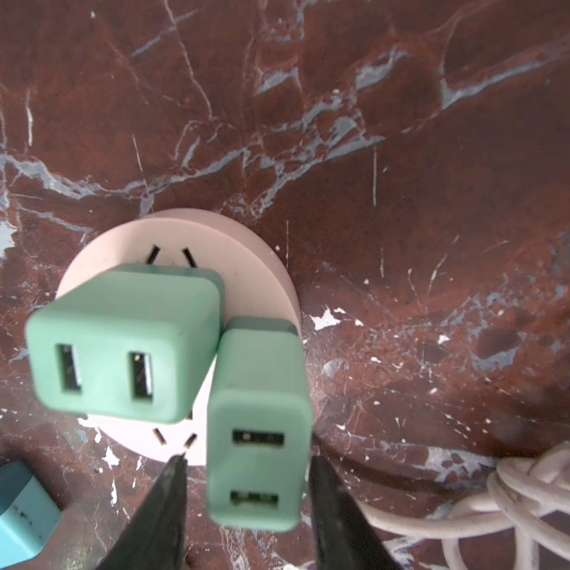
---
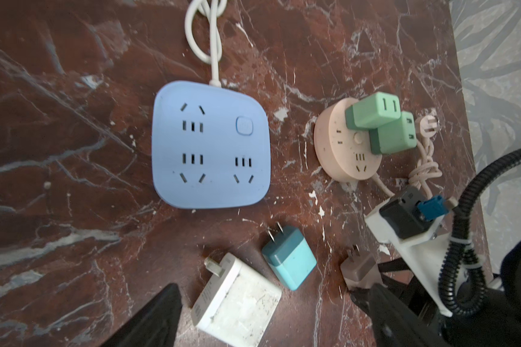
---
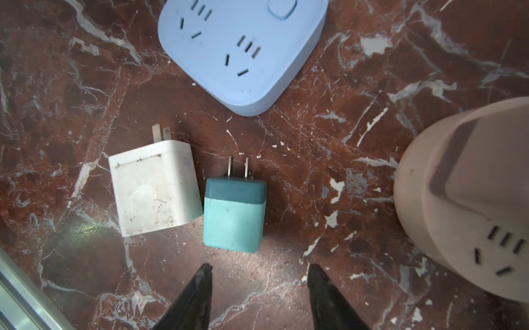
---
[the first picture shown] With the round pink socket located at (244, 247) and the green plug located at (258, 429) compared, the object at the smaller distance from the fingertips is the green plug.
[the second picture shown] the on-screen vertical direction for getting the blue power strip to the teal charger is down
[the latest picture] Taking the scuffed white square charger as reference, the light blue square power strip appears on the right side in the photo.
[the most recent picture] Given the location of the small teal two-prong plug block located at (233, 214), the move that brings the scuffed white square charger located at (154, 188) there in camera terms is 55 millimetres to the right, 15 millimetres down and 5 millimetres back.
